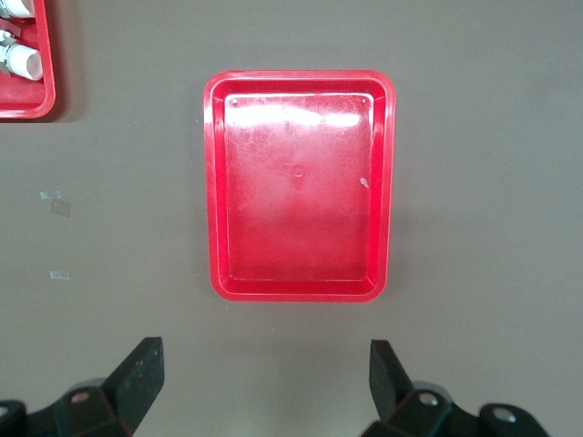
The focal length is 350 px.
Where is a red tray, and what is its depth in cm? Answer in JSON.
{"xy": [298, 141], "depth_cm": 52.1}
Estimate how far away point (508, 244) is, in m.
0.539
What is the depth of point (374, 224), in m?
0.524
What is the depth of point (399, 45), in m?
0.493
